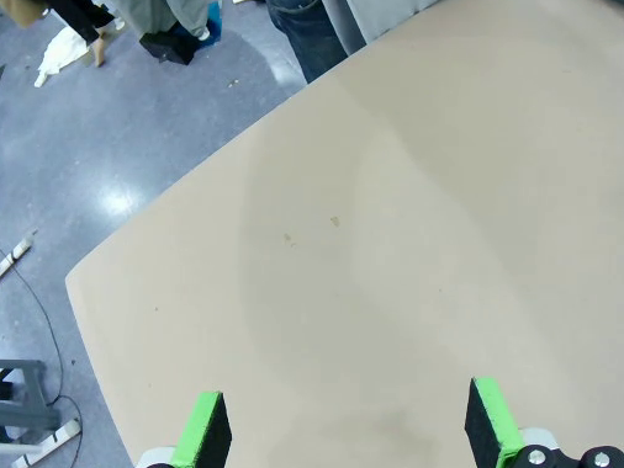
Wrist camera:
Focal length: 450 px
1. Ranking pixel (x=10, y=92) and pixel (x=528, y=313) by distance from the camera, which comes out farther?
pixel (x=10, y=92)
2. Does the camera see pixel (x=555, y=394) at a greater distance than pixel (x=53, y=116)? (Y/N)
N
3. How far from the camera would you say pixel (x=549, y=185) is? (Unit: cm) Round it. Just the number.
44
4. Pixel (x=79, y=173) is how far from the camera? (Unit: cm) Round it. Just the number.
192
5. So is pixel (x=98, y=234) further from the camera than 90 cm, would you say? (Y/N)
Y
